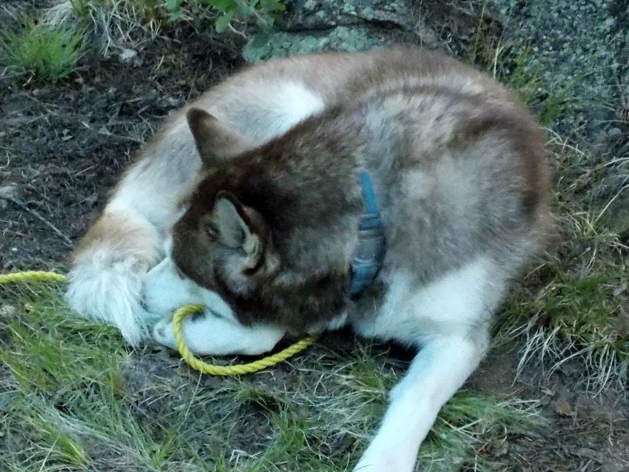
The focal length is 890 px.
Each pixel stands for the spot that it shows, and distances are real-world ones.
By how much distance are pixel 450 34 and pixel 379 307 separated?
2029 mm

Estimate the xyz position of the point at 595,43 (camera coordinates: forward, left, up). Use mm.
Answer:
(4253, -1351, 927)

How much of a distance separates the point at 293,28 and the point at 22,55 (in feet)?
4.60

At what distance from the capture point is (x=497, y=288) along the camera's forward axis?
124 inches

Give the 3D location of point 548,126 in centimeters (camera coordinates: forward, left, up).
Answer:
(413, -109, 51)

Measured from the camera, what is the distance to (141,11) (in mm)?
4831

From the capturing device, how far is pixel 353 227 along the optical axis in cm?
290

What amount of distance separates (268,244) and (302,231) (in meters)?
0.12

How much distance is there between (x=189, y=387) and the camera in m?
3.06

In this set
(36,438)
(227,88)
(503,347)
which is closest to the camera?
(36,438)

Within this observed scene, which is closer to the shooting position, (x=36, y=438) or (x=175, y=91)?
(x=36, y=438)

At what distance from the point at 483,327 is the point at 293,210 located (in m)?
0.83

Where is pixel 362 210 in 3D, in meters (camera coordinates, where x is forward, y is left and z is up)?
(2.92, -0.16, 0.08)

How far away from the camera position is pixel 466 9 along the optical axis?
4.56 metres

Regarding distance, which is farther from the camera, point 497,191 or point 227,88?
point 227,88

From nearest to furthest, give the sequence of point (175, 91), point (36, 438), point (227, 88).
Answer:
point (36, 438) → point (227, 88) → point (175, 91)

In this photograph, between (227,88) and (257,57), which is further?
(257,57)

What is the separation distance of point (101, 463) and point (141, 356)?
53 centimetres

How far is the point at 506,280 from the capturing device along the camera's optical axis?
3.21 m

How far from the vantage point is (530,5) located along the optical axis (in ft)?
14.7

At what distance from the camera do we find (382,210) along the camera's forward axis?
9.82 feet

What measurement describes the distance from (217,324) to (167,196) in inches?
28.7

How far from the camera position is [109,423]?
2.88 meters
